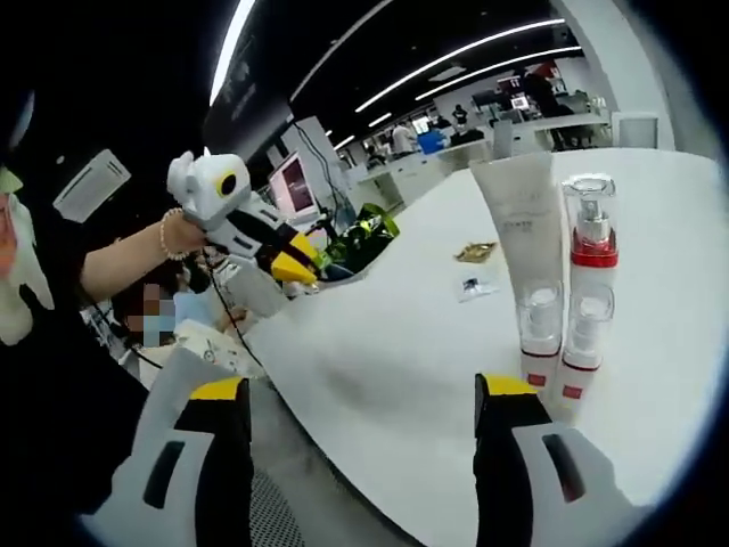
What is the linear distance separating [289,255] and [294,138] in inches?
193.27

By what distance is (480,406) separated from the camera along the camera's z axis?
87 millimetres

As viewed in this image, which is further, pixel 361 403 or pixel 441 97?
pixel 441 97

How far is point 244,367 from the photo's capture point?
27.97 inches

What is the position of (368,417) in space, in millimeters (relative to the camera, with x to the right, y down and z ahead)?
(8, 159, 233)

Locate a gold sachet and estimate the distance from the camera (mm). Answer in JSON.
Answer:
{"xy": [476, 251], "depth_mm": 406}

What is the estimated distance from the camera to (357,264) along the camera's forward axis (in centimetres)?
22.9

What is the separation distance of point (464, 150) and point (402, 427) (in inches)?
111.12

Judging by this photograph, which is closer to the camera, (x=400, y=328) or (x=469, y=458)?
(x=469, y=458)

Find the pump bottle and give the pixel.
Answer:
[589,234]

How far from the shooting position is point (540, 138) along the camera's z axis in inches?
61.19

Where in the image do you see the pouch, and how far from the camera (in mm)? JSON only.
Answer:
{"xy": [362, 228], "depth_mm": 241}

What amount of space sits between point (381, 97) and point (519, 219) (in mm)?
5838

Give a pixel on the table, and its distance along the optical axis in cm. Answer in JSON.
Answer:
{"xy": [387, 342], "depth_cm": 32.9}

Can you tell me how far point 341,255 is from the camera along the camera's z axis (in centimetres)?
24.2

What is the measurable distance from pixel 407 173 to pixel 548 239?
2915 mm

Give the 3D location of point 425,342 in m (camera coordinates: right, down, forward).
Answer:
(0.082, 0.088, 0.294)

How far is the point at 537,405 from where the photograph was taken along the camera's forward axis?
65 mm

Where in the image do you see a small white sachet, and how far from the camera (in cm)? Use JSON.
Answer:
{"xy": [471, 286], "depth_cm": 33.6}

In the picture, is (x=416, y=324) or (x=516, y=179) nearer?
(x=516, y=179)

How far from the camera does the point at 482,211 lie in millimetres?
541

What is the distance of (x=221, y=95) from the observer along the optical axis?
598 millimetres

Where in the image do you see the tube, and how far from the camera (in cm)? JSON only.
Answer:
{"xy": [513, 228], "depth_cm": 14.1}
